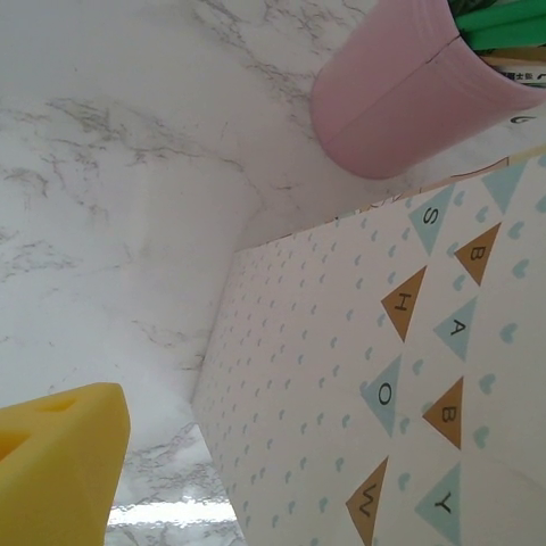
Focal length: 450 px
How far is the pink cup @ (x=406, y=91) displaced sideways from the gripper fingers, in centimeters? Number only. Positive means right.
+6.2
Along the tool's pointing axis, how far past the tip is the pink cup @ (x=406, y=91), in centimeters? Number only.
19.1
In the camera on the hand, the pink cup @ (x=406, y=91) is how much up or down from the gripper center line, in centimeters? Number only. Use signs: + is up.
+4.1
